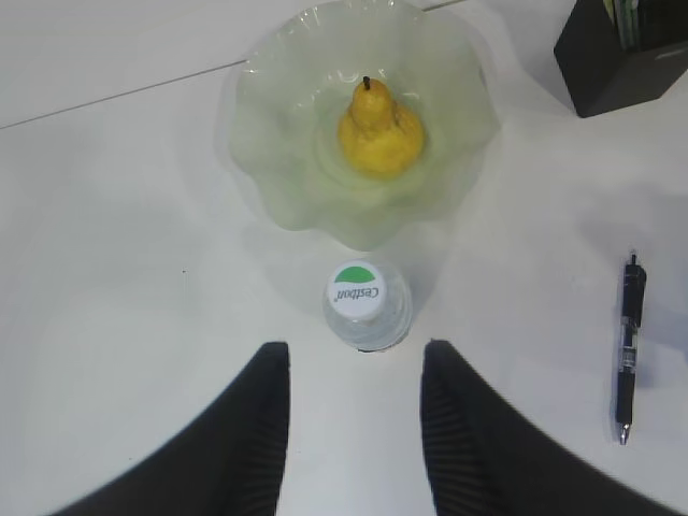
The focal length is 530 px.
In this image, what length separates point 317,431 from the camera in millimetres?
435

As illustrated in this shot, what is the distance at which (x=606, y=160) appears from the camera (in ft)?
1.505

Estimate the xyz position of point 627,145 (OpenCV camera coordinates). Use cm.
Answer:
(24.3, -8.2, 46.0)

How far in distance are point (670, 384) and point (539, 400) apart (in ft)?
0.328

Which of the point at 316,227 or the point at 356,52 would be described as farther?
the point at 356,52

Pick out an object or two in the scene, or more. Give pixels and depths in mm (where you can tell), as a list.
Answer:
- plate [281,172]: 457 mm
- pear [380,131]: 414 mm
- upright water bottle [366,305]

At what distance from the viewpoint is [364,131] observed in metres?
0.416

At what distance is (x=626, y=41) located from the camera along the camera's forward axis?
42.1cm

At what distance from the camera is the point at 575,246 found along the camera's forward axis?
1.460 feet

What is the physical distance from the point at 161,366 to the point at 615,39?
441 mm

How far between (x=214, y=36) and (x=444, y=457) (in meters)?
0.518

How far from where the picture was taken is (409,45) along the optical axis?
1.529 ft

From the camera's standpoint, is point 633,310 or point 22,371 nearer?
point 633,310

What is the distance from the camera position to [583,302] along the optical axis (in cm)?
43.4

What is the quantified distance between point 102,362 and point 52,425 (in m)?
0.067

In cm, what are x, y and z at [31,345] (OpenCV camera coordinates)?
(-28.2, 9.5, 48.1)

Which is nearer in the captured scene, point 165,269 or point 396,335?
point 396,335

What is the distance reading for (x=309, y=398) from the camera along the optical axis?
0.442 m
